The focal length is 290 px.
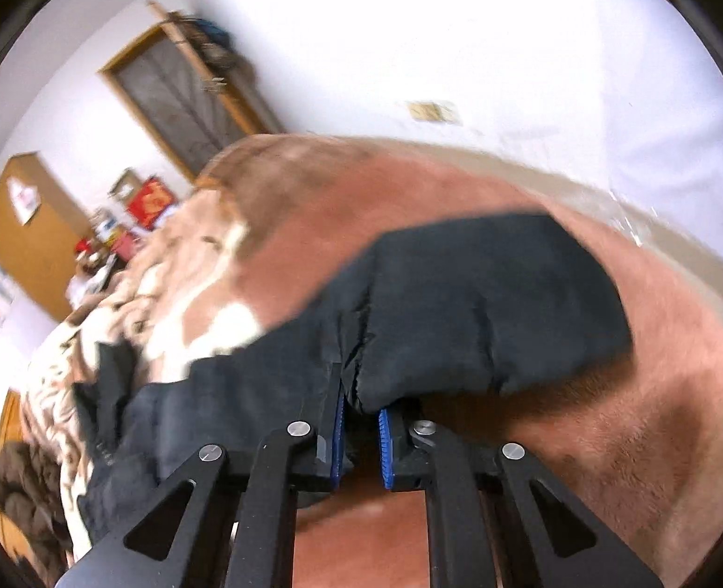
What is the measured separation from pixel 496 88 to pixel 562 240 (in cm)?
83.9

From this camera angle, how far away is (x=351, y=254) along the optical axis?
239 mm

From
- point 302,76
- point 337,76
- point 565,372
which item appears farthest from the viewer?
point 302,76

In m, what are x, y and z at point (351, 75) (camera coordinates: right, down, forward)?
(-0.043, -1.050, 1.091)

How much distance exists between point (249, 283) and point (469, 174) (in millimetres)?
270

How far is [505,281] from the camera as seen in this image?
0.424 feet

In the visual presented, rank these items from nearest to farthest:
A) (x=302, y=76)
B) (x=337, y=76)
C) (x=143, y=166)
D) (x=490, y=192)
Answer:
(x=490, y=192) < (x=337, y=76) < (x=302, y=76) < (x=143, y=166)

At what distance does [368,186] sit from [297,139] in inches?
13.73

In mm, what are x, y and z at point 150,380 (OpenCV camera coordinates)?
(-357, 145, 375)

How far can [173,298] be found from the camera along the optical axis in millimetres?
499

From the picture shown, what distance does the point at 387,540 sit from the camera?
13.0cm

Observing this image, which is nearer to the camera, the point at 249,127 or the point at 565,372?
the point at 565,372

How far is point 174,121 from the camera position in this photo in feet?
6.51

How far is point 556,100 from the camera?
51.1cm

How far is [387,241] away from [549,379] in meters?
0.11

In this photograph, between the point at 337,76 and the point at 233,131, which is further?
the point at 233,131

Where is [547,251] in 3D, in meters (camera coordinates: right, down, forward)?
(0.105, -0.025, 0.137)

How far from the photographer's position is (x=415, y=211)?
0.23 metres

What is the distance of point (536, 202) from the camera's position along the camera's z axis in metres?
0.19

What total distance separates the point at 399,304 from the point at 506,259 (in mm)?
63

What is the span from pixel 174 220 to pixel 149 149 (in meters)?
2.16

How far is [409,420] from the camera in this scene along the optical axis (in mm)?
84

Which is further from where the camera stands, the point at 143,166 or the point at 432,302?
the point at 143,166
